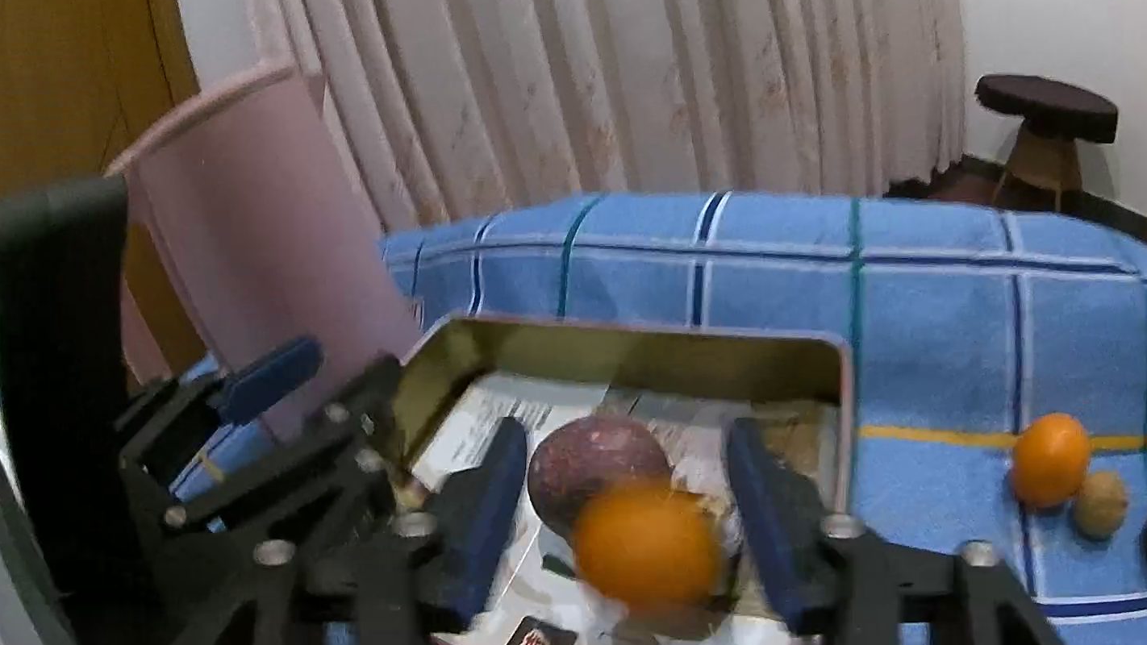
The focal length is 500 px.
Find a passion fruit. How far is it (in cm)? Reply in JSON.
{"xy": [598, 460], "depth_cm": 15.3}
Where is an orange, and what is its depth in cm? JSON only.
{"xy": [648, 545], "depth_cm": 11.6}
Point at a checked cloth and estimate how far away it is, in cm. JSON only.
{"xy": [982, 311], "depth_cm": 17.6}
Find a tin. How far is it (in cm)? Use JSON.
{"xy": [844, 392], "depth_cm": 15.6}
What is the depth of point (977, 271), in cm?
18.1
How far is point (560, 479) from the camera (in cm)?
15.4
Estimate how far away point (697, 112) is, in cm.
111.6
